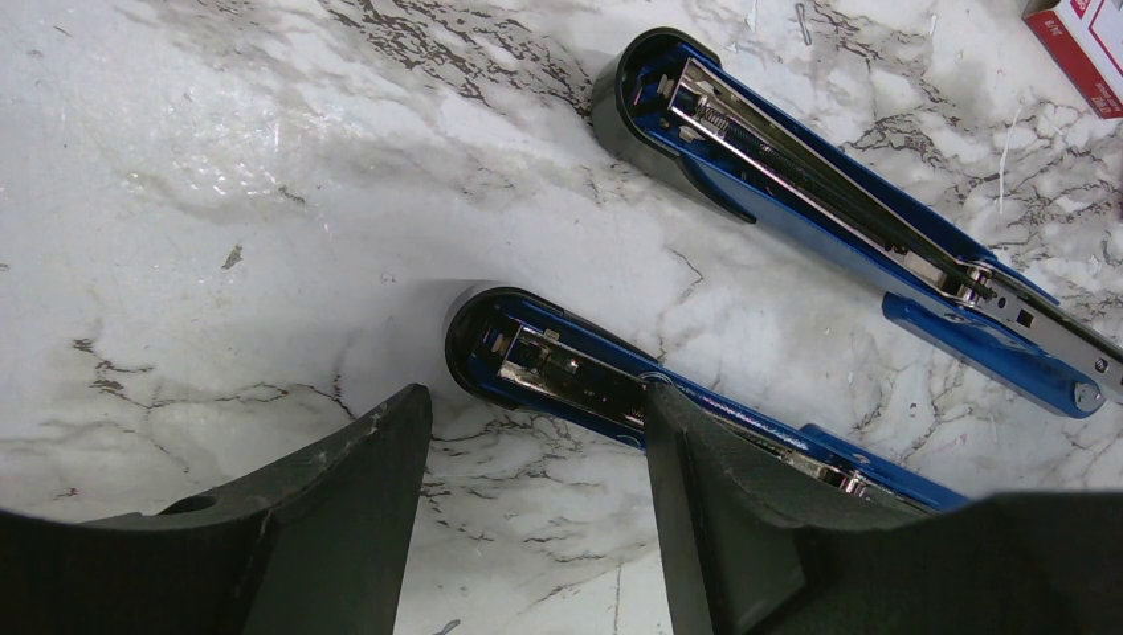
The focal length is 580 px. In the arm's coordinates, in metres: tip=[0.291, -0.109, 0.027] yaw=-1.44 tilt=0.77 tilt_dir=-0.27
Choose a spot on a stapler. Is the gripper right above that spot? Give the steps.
Stapler: at (680, 118)
Spot straight below the gripper: (538, 396)
Gap right in the picture ~ 0.030 m
Gap up in the picture ~ 0.069 m
Picture right, in the arm's axes = (cos(yaw), sin(yaw)) = (cos(-1.44), sin(-1.44)) = (0.130, -0.991)
Picture up, in the arm's axes = (-sin(yaw), cos(yaw)) = (0.991, 0.130)
Move = gap right * picture right + gap up * picture up = 0.030 * (0.130, -0.991) + 0.069 * (0.991, 0.130) = (0.072, -0.021) m
New position = tip + move = (0.291, -0.109) + (0.072, -0.021) = (0.363, -0.130) m
Distance to move = sqrt(0.072**2 + (-0.021)**2) = 0.075 m
Lined up (within 0.02 m)? 0.075 >= 0.02, so no
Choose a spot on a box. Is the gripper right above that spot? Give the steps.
Box: at (1089, 60)
Spot straight below the gripper: (538, 396)
Gap right in the picture ~ 0.216 m
Gap up in the picture ~ 0.105 m
Picture right, in the arm's axes = (cos(yaw), sin(yaw)) = (cos(-1.44), sin(-1.44)) = (0.130, -0.991)
Picture up, in the arm's axes = (-sin(yaw), cos(yaw)) = (0.991, 0.130)
Move = gap right * picture right + gap up * picture up = 0.216 * (0.130, -0.991) + 0.105 * (0.991, 0.130) = (0.132, -0.200) m
New position = tip + move = (0.291, -0.109) + (0.132, -0.200) = (0.423, -0.309) m
Distance to move = sqrt(0.132**2 + (-0.200)**2) = 0.240 m
Lined up (within 0.02 m)? 0.240 >= 0.02, so no
